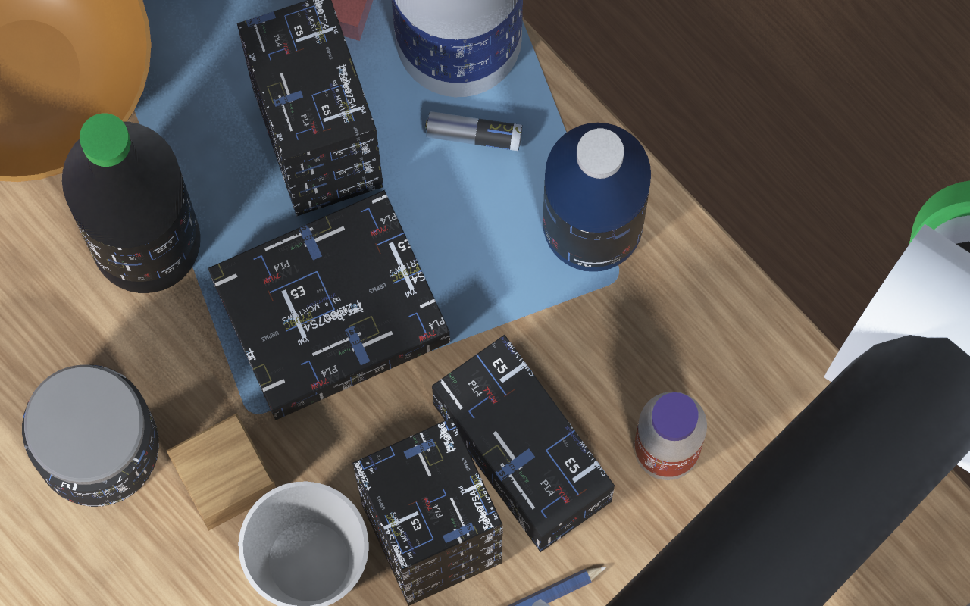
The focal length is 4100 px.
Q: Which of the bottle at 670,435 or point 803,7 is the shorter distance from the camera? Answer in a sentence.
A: The nearer one is the bottle at 670,435.
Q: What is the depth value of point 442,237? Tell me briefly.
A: Estimated at 2.82 m.
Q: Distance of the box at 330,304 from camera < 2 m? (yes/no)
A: no
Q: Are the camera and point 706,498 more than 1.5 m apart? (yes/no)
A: yes
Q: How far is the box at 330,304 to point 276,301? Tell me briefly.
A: Roughly 0.04 m.
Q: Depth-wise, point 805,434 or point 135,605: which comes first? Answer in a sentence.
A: Point 805,434 is nearer.
